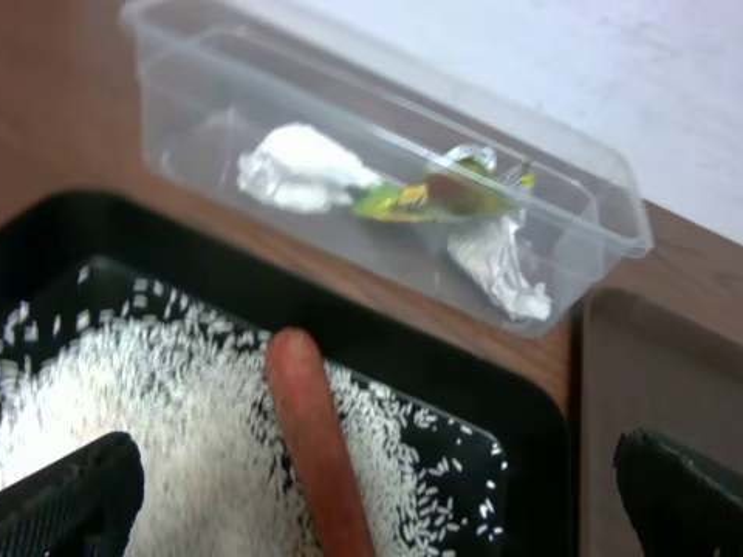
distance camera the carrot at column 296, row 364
0.228 meters from the camera.
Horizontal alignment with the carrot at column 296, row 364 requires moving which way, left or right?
I'd say left.
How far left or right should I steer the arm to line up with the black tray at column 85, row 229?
0.148 meters left, more or less.
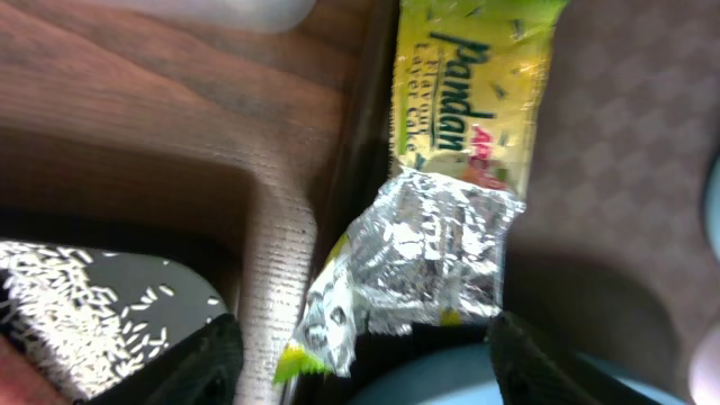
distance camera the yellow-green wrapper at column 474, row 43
0.114 meters from the camera.
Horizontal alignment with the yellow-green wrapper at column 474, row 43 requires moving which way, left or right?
I'd say right.
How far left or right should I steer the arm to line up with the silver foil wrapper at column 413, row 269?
0.020 meters right, more or less.
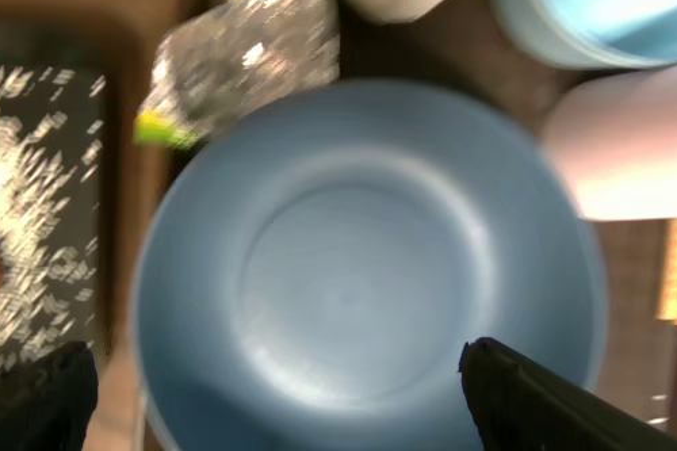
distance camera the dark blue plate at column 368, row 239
0.229 meters from the camera.
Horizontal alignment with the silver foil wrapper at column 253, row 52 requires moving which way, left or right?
I'd say left.
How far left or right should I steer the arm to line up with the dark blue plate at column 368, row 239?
0.048 meters right, more or less.
